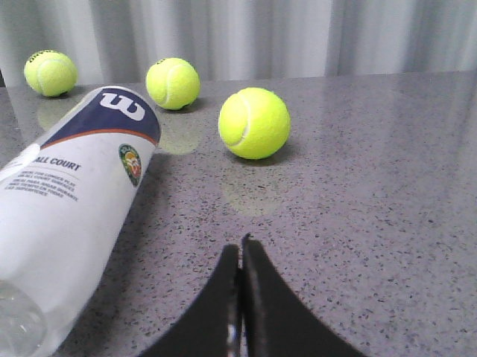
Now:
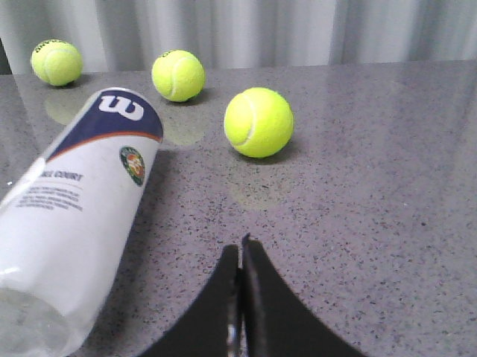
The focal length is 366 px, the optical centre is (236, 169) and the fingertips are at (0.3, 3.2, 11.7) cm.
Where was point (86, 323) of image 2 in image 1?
[67, 323]
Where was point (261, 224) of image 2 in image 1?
[257, 223]
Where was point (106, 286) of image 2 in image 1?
[94, 283]
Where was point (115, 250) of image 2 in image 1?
[105, 245]
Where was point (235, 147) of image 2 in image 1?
[230, 148]
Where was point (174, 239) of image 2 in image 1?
[163, 238]
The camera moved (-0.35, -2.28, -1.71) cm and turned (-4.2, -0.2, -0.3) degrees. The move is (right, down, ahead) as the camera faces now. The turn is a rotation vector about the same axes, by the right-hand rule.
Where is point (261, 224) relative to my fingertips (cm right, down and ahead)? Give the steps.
Match in image 1: (257, 223)
Lens distortion: small
Corrected for the turn = (257, 223) rotated by (4.2, 0.2, 0.3) degrees = (258, 196)
Parallax in y = 196 - 224 = -28 px
Pixels from centre = 196 - 169 = 27 px
Depth = (focal length * move down - pixels from centre * move ahead) / parallax = (366 * (-2.28) - 27 * (-1.71)) / (-28) = (-834.48 - (-46.17)) / (-28) = -788.31 / (-28) = 28.2 cm
Right of the camera = (x - centre x) * depth / focal length = (261 - 236) * 28.2 / 366 = 1.9 cm
Down from the camera = (y - centre y) * depth / focal length = (224 - 169) * 28.2 / 366 = 4.2 cm
Offset = (right, down, depth) - fingertips = (1.9, 4.2, 28.2) - (0.3, 3.2, 11.7) = (1.6, 1.0, 16.5) cm
Between the fingers? no
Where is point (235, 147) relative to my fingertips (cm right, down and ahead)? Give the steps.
Match in image 1: (230, 148)
Lens distortion: small
Corrected for the turn = (230, 148) rotated by (4.2, 0.2, 0.3) degrees = (231, 121)
Parallax in y = 121 - 147 = -26 px
Pixels from centre = 121 - 169 = -48 px
Depth = (focal length * move down - pixels from centre * move ahead) / parallax = (366 * (-2.28) - (-48) * (-1.71)) / (-26) = (-834.48 - 82.08) / (-26) = -916.56 / (-26) = 35.3 cm
Right of the camera = (x - centre x) * depth / focal length = (235 - 236) * 35.3 / 366 = -0.1 cm
Down from the camera = (y - centre y) * depth / focal length = (147 - 169) * 35.3 / 366 = -2.1 cm
Offset = (right, down, depth) - fingertips = (-0.1, -2.1, 35.3) - (0.3, 3.2, 11.7) = (-0.4, -5.3, 23.6) cm
Between the fingers? no
